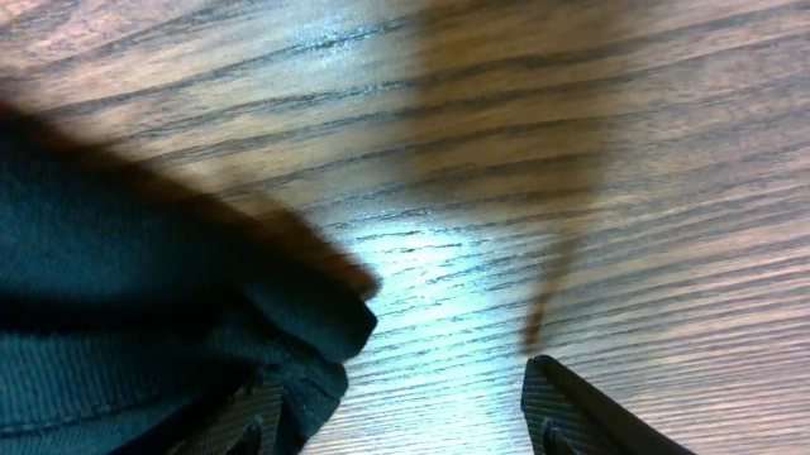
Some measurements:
<question>wrist view, fingers at the dark fabric seen at x=149, y=302, up or down?</question>
<answer>up</answer>
